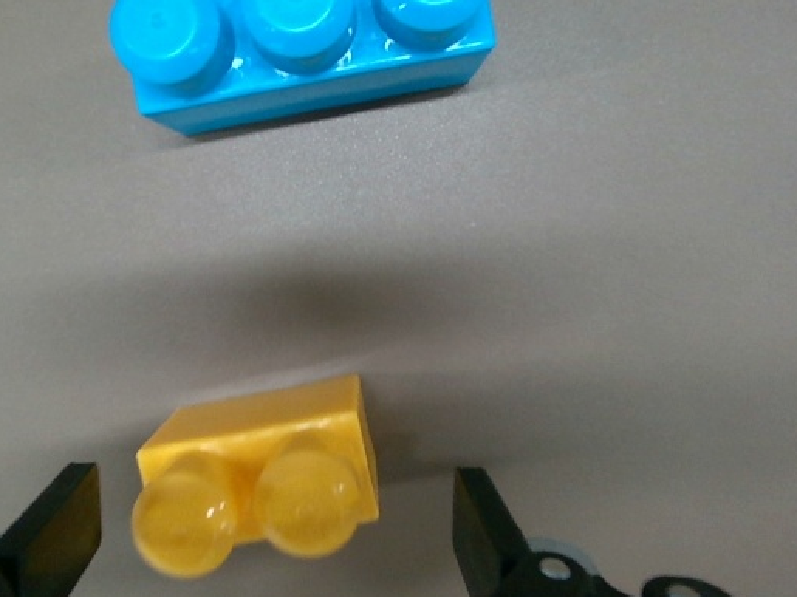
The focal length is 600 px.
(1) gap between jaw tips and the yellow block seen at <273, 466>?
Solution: approx 2.1cm
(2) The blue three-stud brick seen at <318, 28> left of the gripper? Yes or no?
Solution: no
